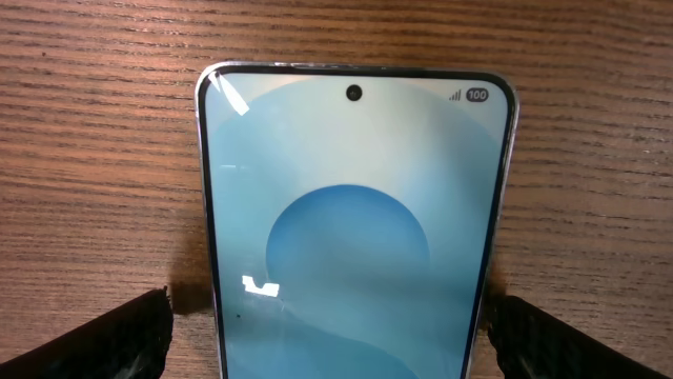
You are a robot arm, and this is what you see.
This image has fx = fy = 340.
Q: Shift needed to aim at the phone at (352,232), excluding any forward motion? (in meters)
A: Right: 0.005 m and up: 0.025 m.
